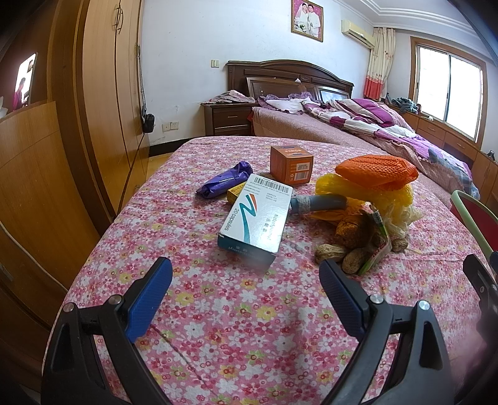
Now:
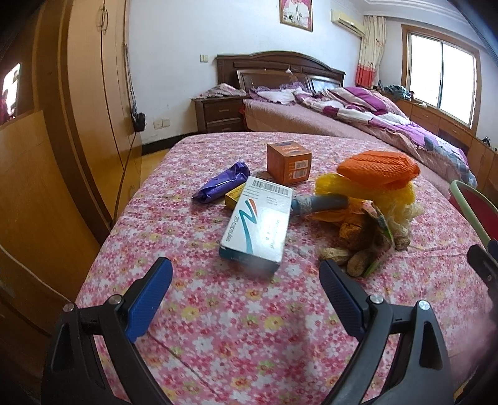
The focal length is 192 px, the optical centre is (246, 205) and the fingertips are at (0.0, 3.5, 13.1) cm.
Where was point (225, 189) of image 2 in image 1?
[227, 186]
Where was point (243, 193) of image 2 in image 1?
[244, 188]
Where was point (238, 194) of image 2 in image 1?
[240, 190]
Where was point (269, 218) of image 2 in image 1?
[267, 212]
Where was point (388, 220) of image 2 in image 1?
[385, 221]
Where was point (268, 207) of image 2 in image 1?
[267, 202]
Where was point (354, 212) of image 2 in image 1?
[352, 214]
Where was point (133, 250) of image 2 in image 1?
[134, 237]
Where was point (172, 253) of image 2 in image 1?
[172, 242]
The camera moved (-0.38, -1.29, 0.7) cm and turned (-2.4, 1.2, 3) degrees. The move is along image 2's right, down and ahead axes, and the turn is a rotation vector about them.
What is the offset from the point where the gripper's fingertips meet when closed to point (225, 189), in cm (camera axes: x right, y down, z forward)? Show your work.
Same point in image 1: (227, 186)
Lens distortion: small
Without the rotation = (227, 186) rotated by (2.4, -1.2, -3) degrees = (222, 179)
Shift in y = 179 − 189 = -10 px
Pixels from centre = 179 − 205 = -26 px
Depth = (focal length × move down − pixels from centre × move ahead) / shift = (192 × (-1.29) − (-26) × 0.7) / (-10) = (-247.68 − (-18.2)) / (-10) = -229.48 / (-10) = 22.9 cm
Right of the camera = (x − centre x) × depth / focal length = (225 − 246) × 22.9 / 192 = -2.5 cm
Down from the camera = (y − centre y) × depth / focal length = (189 − 205) × 22.9 / 192 = -1.9 cm
From the fingertips = (right, down, depth) − fingertips = (-2.5, -1.9, 22.9) − (0.0, 3.5, 13.1) = (-2.5, -5.4, 9.8) cm
Between the fingers? no
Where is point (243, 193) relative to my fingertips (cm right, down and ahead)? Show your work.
Same point in image 1: (244, 188)
Lens distortion: small
Without the rotation = (244, 188) rotated by (2.4, -1.2, -3) degrees = (239, 180)
Shift in y = 180 − 193 = -13 px
Pixels from centre = 180 − 205 = -25 px
Depth = (focal length × move down − pixels from centre × move ahead) / shift = (192 × (-1.29) − (-25) × 0.7) / (-13) = (-247.68 − (-17.5)) / (-13) = -230.18 / (-13) = 17.7 cm
Right of the camera = (x − centre x) × depth / focal length = (243 − 246) × 17.7 / 192 = -0.3 cm
Down from the camera = (y − centre y) × depth / focal length = (193 − 205) × 17.7 / 192 = -1.1 cm
From the fingertips = (right, down, depth) − fingertips = (-0.3, -1.1, 17.7) − (0.0, 3.5, 13.1) = (-0.3, -4.6, 4.6) cm
Between the fingers? no
